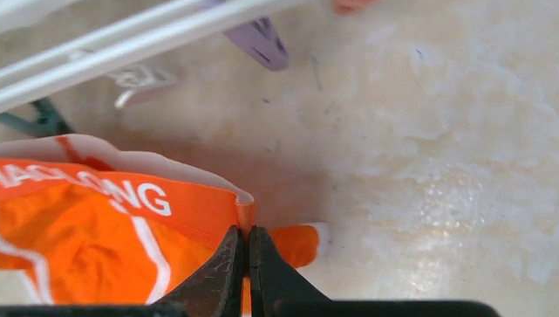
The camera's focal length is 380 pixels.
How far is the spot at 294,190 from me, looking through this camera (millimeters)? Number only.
263
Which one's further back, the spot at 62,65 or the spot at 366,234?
spot at 366,234
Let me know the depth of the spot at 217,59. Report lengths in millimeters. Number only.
273
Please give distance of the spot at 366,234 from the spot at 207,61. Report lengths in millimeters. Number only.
165
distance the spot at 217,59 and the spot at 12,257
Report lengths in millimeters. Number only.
216
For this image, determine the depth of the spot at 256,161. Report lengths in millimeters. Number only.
268
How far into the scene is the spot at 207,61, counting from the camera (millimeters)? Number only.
274
